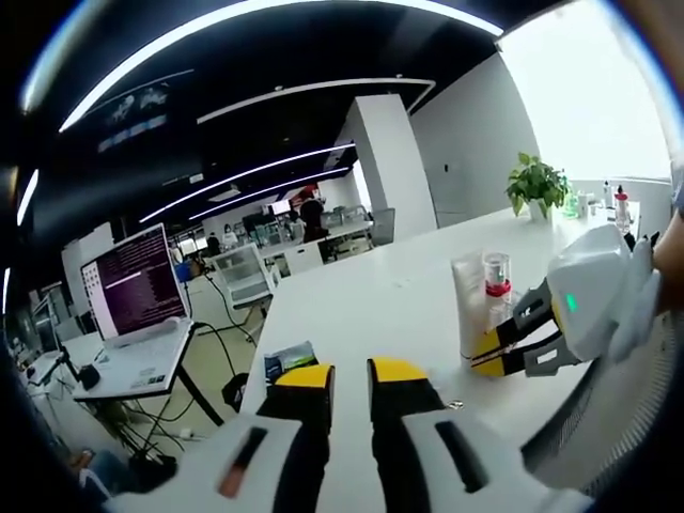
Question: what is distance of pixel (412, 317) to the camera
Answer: 19.5 inches

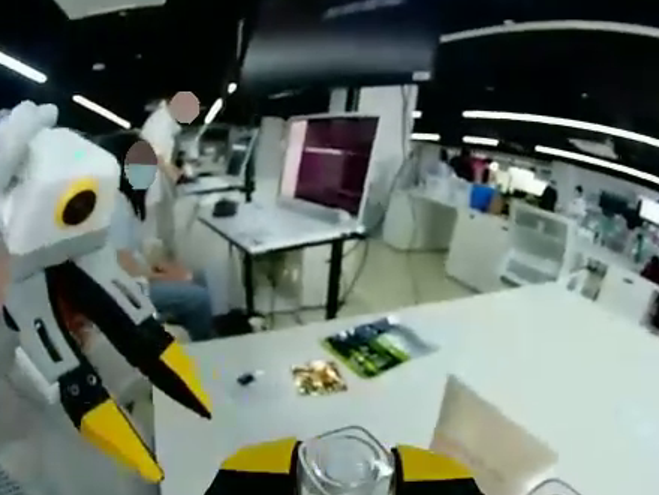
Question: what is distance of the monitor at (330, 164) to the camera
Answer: 28.3 inches

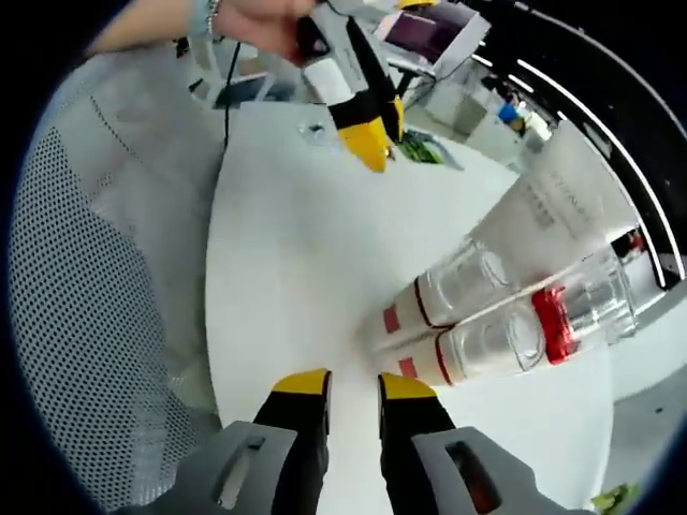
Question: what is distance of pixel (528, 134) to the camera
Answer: 48.5 inches

